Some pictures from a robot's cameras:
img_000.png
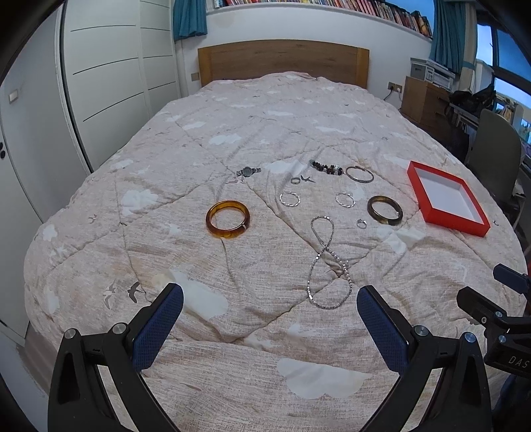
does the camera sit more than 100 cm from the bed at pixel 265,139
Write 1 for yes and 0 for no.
0
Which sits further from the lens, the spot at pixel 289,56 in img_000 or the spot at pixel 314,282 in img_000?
The spot at pixel 289,56 in img_000 is more distant.
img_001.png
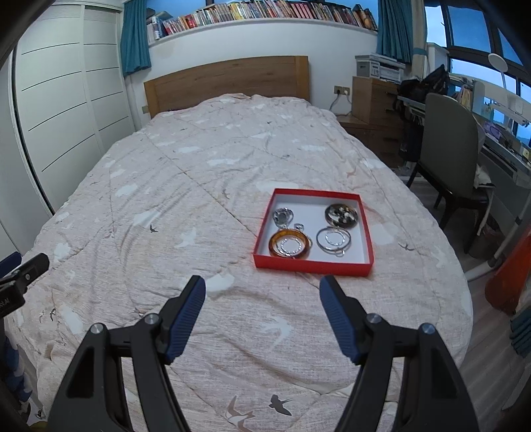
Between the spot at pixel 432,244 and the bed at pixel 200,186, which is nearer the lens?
Should be the spot at pixel 432,244.
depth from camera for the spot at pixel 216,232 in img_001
Its depth is about 42.5 cm.
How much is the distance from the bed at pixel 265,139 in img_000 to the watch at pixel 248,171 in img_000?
It comes to 18.4 cm.
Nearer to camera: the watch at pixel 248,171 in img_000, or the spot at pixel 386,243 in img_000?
The spot at pixel 386,243 in img_000 is the nearer one.
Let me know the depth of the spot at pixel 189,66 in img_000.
Maybe 146.1 cm.
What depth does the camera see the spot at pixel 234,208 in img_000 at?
Somewhere near 36.8 cm.
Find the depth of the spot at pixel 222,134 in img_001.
Roughly 97.1 cm.
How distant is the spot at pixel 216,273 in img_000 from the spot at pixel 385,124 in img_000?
~100.3 cm
